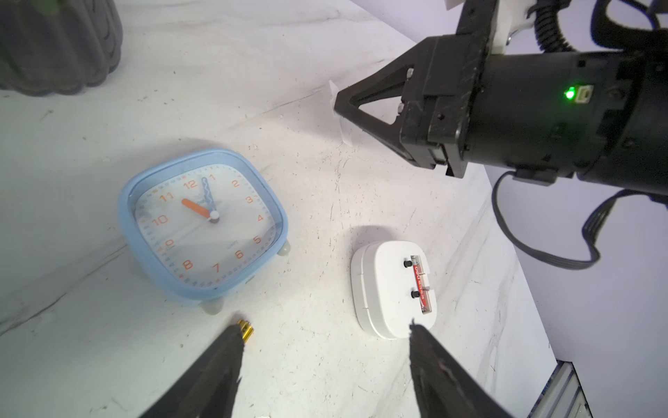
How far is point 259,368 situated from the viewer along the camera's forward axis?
183mm

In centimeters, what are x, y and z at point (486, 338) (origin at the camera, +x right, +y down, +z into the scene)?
(24.6, 19.3, 36.5)

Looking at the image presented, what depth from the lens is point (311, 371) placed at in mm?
203

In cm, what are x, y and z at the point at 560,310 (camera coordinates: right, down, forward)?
(51.6, 21.7, 51.9)

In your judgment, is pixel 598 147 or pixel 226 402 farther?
pixel 598 147

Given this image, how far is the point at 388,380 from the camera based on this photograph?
0.245 meters

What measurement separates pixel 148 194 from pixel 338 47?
0.348 meters

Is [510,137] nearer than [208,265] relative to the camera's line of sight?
Yes

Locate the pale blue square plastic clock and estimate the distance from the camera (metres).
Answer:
(204, 226), 0.160 metres

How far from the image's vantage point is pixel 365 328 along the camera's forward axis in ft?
0.787

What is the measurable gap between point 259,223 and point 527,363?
0.527 metres

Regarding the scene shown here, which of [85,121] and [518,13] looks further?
[85,121]

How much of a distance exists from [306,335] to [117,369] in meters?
0.129

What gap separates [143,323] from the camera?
15.4cm

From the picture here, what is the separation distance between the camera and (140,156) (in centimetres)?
18.1

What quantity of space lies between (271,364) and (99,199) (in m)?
0.168

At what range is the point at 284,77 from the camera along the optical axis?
29.1 centimetres

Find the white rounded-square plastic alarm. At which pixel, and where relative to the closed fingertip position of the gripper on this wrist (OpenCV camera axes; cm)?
[387, 289], offset (5.8, 2.6, 13.4)

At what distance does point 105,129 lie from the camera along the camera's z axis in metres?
0.174

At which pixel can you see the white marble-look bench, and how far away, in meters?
[325,173], 0.282 meters
